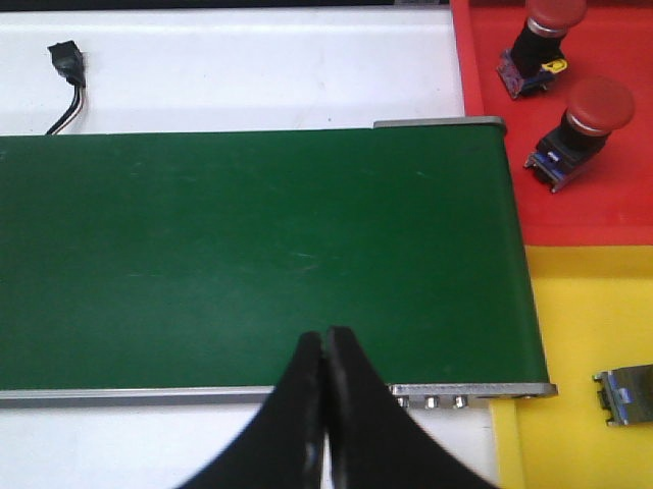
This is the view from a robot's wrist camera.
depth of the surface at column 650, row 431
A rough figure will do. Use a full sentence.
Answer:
From where the picture was taken, the surface at column 650, row 431 is about 12 inches away.
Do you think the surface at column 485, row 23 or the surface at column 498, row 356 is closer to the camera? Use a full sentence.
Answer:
Depth-wise, of the surface at column 485, row 23 and the surface at column 498, row 356, the nearer is the surface at column 498, row 356.
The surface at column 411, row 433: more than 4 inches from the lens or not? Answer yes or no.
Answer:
No
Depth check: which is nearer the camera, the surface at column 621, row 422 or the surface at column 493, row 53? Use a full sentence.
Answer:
Of the surface at column 621, row 422 and the surface at column 493, row 53, nearest the camera position is the surface at column 621, row 422.
